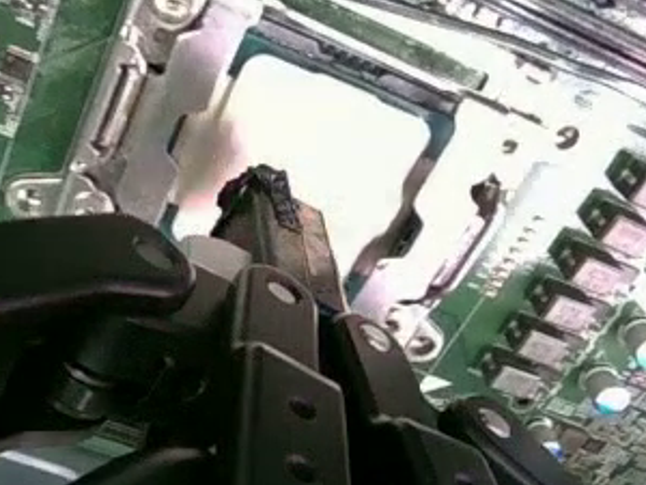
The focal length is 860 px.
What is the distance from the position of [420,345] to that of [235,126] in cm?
7.3

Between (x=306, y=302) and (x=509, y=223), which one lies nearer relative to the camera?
(x=306, y=302)

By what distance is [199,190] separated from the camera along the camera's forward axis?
169mm

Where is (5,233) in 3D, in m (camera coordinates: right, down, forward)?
(-0.038, -0.001, 0.099)

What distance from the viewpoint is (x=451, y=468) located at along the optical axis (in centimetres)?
9.9

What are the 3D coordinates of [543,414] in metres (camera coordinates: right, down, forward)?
(0.054, 0.043, 0.218)

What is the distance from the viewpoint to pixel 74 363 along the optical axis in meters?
0.107

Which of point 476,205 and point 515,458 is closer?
point 515,458

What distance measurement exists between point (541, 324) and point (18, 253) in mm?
131

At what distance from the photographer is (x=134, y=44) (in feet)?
0.507

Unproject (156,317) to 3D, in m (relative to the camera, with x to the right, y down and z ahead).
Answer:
(-0.022, 0.010, 0.110)

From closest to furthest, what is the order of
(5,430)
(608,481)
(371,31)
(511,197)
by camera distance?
(5,430), (371,31), (511,197), (608,481)

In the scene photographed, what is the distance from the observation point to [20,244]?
99 millimetres

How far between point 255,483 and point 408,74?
4.15 inches

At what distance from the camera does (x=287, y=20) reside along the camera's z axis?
15.8 centimetres

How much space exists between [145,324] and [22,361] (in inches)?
0.67

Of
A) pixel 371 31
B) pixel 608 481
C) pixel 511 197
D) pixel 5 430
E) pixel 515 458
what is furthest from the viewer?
pixel 608 481

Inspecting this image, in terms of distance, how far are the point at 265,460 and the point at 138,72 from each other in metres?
0.096

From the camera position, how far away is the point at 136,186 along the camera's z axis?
6.60 inches

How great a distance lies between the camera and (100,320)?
10.5 centimetres

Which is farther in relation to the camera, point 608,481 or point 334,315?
point 608,481

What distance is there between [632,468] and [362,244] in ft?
0.349

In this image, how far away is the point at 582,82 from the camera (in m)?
0.173
